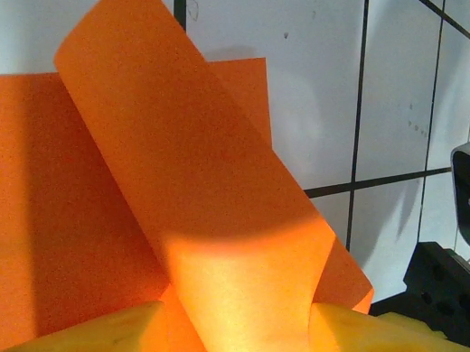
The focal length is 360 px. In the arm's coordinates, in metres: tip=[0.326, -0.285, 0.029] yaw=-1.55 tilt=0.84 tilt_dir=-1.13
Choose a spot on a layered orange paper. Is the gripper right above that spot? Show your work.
Layered orange paper: pixel (47, 245)
Spot straight below the gripper: (236, 319)
Offset right in the picture ≈ -0.038 m
Offset up in the picture ≈ 0.024 m
Picture right, in the arm's axes = (cos(yaw), sin(yaw)) = (cos(-1.55), sin(-1.55)) = (0.021, -1.000)
Picture up, in the arm's axes = (-sin(yaw), cos(yaw)) = (1.000, 0.021)
Move = offset right * picture right + offset up * picture up = -0.038 * (0.021, -1.000) + 0.024 * (1.000, 0.021) = (0.023, 0.039) m
Target = tip + move = (0.326, -0.285) + (0.023, 0.039) = (0.349, -0.246) m
Length of the move = sqrt(0.023^2 + 0.039^2) = 0.045 m
Lined up (within 0.02 m)? 0.045 >= 0.02, so no
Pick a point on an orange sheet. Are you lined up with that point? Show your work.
Orange sheet: pixel (192, 200)
Spot straight below the gripper: (236, 319)
Offset right in the picture ≈ -0.017 m
Offset up in the picture ≈ 0.034 m
Picture right, in the arm's axes = (cos(yaw), sin(yaw)) = (cos(-1.55), sin(-1.55)) = (0.021, -1.000)
Picture up, in the arm's axes = (-sin(yaw), cos(yaw)) = (1.000, 0.021)
Move = offset right * picture right + offset up * picture up = -0.017 * (0.021, -1.000) + 0.034 * (1.000, 0.021) = (0.034, 0.018) m
Target = tip + move = (0.326, -0.285) + (0.034, 0.018) = (0.360, -0.267) m
Length of the move = sqrt(0.034^2 + 0.018^2) = 0.038 m
Lined up (within 0.02 m)? 0.038 >= 0.02, so no
